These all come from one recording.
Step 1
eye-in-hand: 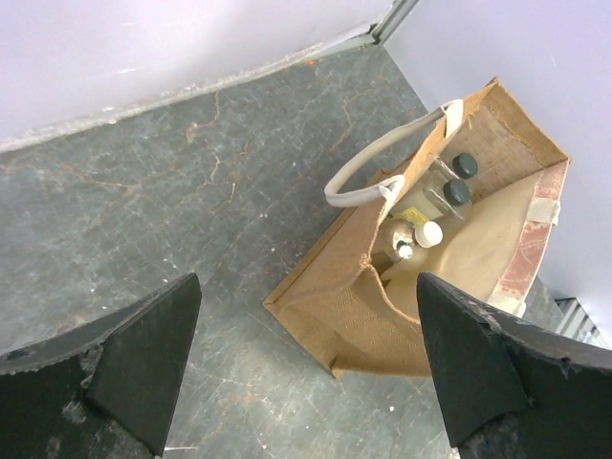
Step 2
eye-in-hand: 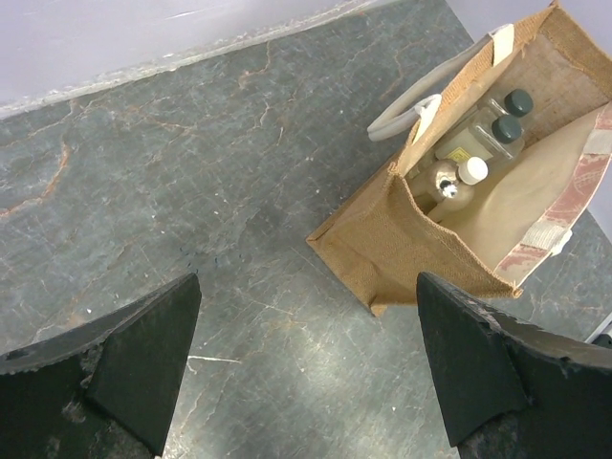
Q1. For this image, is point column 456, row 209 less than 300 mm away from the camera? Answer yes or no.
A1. no

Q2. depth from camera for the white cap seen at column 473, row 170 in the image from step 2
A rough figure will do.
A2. ~443 mm

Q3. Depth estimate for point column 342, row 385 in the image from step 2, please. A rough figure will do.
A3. ~493 mm

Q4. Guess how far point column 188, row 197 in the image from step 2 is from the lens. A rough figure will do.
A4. ~500 mm

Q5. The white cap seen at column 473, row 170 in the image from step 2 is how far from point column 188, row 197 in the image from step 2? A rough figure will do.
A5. ~364 mm

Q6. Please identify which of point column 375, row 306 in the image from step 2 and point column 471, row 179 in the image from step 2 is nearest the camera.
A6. point column 471, row 179 in the image from step 2

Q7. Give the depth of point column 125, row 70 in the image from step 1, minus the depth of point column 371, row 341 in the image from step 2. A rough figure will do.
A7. -89 mm

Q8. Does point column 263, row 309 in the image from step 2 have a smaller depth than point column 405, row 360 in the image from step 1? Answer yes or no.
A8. no

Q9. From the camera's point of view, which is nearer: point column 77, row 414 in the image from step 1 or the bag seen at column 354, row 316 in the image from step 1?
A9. point column 77, row 414 in the image from step 1

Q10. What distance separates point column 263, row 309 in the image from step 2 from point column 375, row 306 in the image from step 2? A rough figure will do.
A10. ~157 mm

